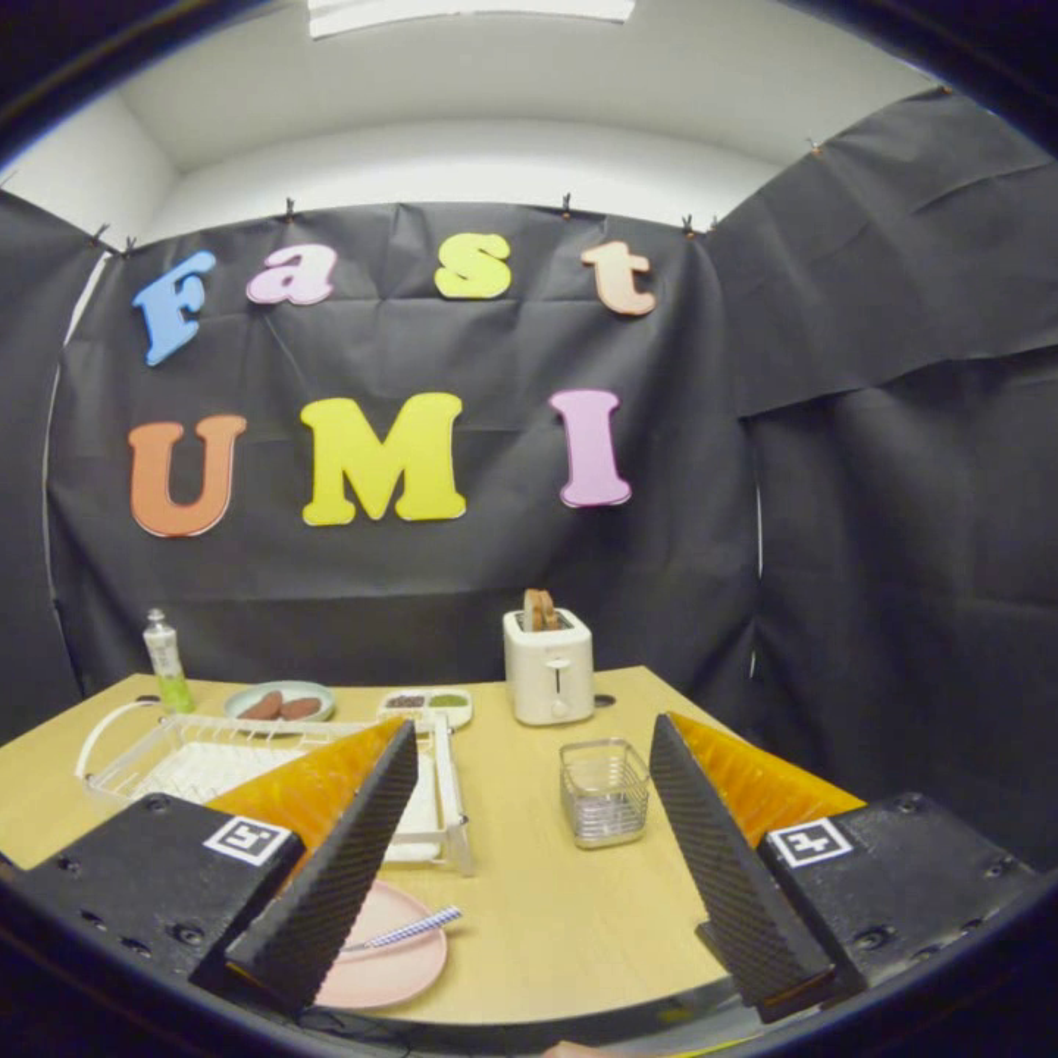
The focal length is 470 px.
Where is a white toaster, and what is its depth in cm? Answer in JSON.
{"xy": [545, 656], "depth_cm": 67.7}
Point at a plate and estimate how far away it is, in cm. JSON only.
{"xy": [297, 688], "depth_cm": 78.5}
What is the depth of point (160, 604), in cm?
78.7
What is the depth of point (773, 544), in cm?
103.8
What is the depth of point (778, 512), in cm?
102.0
